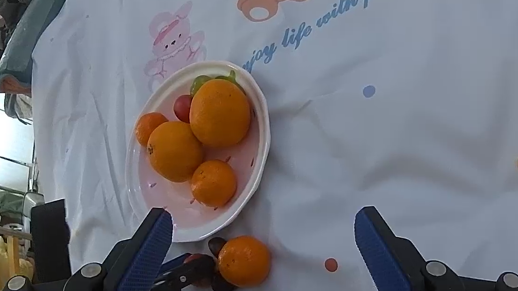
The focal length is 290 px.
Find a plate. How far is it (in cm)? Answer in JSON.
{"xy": [195, 222], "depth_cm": 27.4}
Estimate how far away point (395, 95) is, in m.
0.203
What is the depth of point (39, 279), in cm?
12.7
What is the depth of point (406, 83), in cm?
20.0
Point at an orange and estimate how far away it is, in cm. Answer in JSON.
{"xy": [221, 110], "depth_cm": 25.0}
